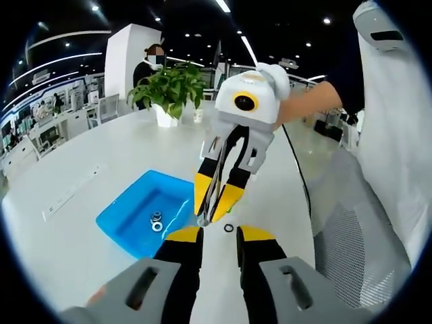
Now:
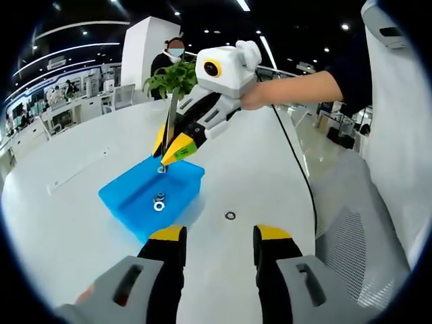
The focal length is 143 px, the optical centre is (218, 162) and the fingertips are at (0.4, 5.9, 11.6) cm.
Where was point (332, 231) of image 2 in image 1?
[328, 229]
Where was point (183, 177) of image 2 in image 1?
[177, 194]
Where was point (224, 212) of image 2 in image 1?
[222, 225]
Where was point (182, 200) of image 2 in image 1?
[179, 217]
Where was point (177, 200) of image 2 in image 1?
[175, 218]
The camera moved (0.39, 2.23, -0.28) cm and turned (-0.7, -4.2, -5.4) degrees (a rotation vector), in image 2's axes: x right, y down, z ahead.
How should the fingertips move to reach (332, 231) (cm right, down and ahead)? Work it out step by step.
Match in image 1: (328, 229)
Lens distortion: too large to triangulate
Depth ≈ 19.5 cm
Right of the camera ≈ 23.2 cm
Down from the camera ≈ 14.2 cm
From the fingertips = (right, down, depth) − fingertips = (23.2, 14.2, 19.5) − (0.4, 5.9, 11.6) = (22.8, 8.3, 7.9) cm
Between the fingers? no
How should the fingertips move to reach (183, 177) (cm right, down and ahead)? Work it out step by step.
Match in image 1: (177, 194)
Lens distortion: small
With the camera's turn undone = (177, 194) rotated by (0.7, 4.2, 5.4) degrees = (186, 188)
Parallax in y = 188 − 177 = 11 px
Pixels from centre = 188 − 162 = 26 px
Depth = (focal length × move down − pixels from centre × move ahead) ÷ parallax = (143 × 2.23 − 26 × (-0.28)) ÷ 11 = (318.89 − (-7.28)) ÷ 11 = 326.17 ÷ 11 = 29.7 cm
Right of the camera ≈ -7.6 cm
Down from the camera ≈ 3.3 cm
From the fingertips = (right, down, depth) − fingertips = (-7.6, 3.3, 29.7) − (0.4, 5.9, 11.6) = (-8.0, -2.6, 18.1) cm
Between the fingers? no
